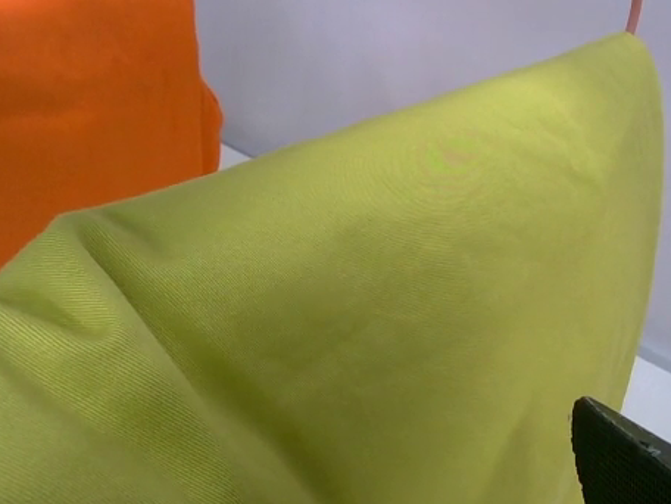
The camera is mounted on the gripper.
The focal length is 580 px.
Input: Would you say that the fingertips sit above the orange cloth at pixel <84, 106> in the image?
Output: No
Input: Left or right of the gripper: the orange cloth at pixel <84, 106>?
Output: Left
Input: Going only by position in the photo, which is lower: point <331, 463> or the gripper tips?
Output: Point <331, 463>
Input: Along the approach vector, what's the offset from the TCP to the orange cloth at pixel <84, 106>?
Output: 25.2 cm
